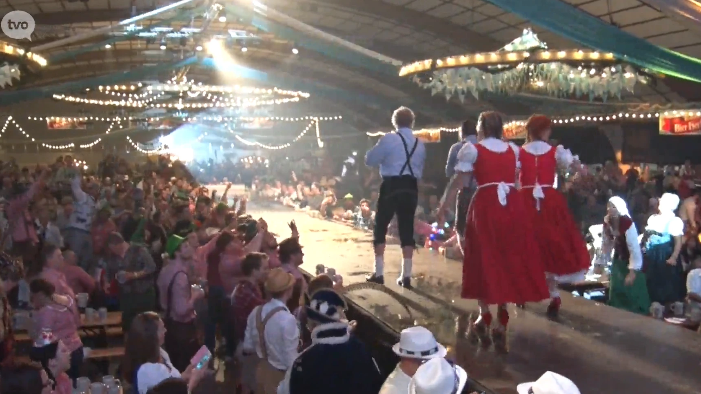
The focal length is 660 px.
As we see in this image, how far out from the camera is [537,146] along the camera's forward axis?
3680 mm

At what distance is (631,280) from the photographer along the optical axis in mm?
4987

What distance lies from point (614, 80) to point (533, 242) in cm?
461

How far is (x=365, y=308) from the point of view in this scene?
450 cm

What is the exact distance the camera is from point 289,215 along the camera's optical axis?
43.0ft

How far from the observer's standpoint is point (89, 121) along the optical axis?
87.0 feet

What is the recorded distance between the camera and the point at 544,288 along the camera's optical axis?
350 centimetres

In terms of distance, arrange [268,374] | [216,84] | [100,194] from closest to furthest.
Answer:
1. [268,374]
2. [100,194]
3. [216,84]

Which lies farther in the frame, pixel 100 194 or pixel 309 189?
pixel 309 189

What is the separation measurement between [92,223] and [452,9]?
9.28 meters

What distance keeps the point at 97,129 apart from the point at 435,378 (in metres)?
29.8

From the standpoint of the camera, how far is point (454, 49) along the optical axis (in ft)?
55.0

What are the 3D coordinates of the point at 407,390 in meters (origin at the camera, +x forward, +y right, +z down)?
(2.45, 0.21, 0.71)

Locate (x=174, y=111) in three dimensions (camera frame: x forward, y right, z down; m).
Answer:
(24.64, -6.58, -3.17)

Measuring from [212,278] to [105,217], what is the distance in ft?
6.92

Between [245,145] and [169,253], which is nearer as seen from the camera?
[169,253]

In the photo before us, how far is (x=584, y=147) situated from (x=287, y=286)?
532 inches

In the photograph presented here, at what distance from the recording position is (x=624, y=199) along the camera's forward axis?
444 inches

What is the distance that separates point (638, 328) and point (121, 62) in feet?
67.8

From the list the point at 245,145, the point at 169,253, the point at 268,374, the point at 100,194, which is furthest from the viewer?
the point at 245,145

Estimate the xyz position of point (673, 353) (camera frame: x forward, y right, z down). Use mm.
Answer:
(3371, 1629, 787)

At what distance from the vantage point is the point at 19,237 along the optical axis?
284 inches

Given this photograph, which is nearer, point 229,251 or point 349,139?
point 229,251
